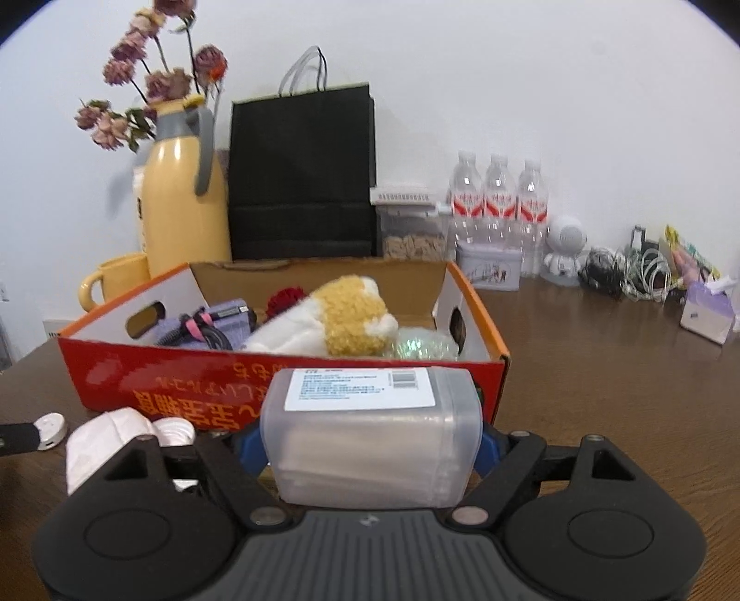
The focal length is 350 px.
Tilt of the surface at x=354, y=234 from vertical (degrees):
3
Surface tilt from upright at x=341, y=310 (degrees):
50
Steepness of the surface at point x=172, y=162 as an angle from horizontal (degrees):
72
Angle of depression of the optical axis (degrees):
19
